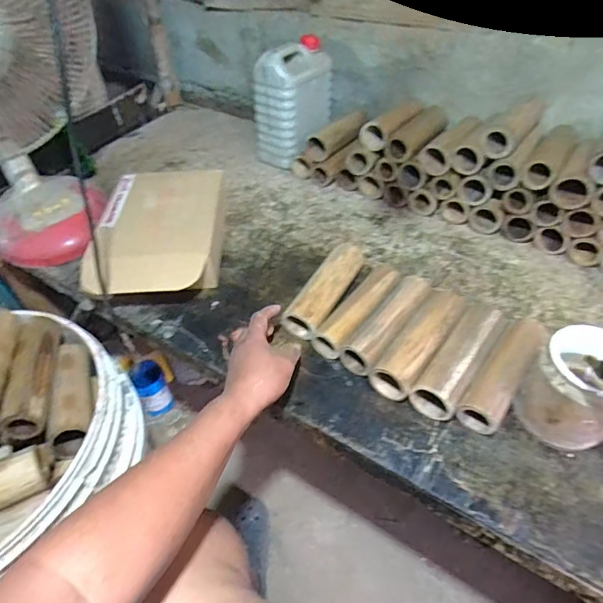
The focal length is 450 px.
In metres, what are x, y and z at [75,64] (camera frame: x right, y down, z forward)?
(-0.346, -0.364, 0.693)

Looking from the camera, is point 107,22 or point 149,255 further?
point 107,22

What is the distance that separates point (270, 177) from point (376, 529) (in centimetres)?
80.9

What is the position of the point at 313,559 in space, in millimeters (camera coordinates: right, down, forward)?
(24, 533, 935)

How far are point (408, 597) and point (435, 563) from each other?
94 mm

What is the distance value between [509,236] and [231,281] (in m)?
0.51

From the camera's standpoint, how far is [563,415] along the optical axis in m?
0.52

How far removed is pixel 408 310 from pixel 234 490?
0.71 metres

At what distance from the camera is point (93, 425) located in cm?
56.4

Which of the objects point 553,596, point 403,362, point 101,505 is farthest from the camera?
point 553,596

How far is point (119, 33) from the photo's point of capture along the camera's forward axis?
1436 mm

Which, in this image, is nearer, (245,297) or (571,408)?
(571,408)

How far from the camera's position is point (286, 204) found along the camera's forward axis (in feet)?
3.07

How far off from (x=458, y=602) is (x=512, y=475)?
1.786 ft

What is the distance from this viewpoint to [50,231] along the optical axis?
2.808 feet

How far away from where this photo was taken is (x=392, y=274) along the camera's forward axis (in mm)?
717

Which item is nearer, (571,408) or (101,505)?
(101,505)

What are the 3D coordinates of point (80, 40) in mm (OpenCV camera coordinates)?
(-338, -398, 691)

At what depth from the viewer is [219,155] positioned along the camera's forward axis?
108.4cm

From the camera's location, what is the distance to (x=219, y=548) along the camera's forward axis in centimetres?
51.6

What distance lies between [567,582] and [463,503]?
121mm

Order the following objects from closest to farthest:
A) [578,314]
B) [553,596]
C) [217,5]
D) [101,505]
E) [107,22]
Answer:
1. [101,505]
2. [578,314]
3. [553,596]
4. [217,5]
5. [107,22]

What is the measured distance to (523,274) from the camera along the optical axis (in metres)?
0.77
